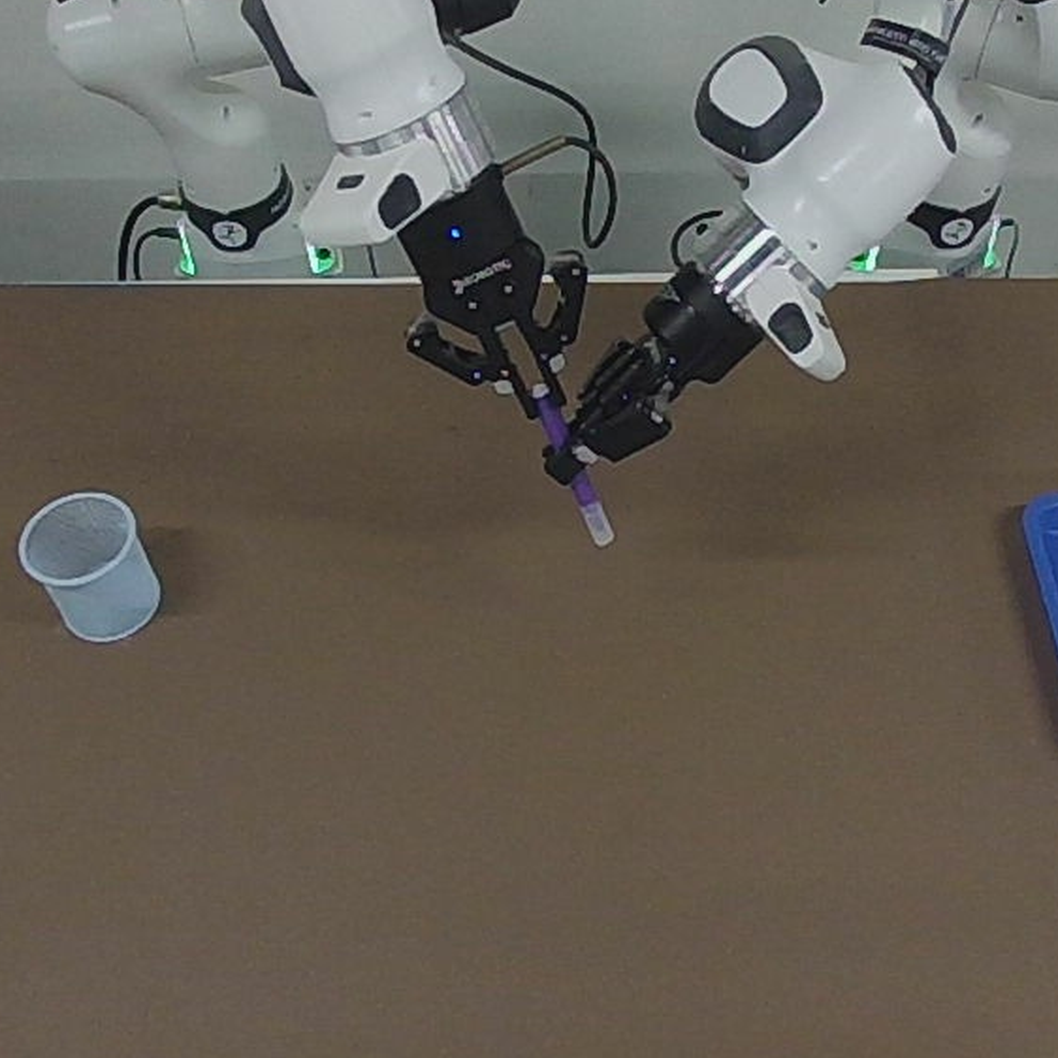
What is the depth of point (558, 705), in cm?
96.1
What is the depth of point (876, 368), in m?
1.183
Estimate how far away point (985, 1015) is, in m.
0.823
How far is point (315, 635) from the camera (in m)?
0.995
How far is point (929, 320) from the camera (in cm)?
121.8
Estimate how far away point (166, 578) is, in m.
1.021
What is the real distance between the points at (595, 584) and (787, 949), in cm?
34.3
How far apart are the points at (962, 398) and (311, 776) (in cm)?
71.7
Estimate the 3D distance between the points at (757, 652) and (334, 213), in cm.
52.6
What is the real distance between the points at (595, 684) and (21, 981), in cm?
47.5
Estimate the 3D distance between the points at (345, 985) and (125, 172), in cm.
146.4
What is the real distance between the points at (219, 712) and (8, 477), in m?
0.339
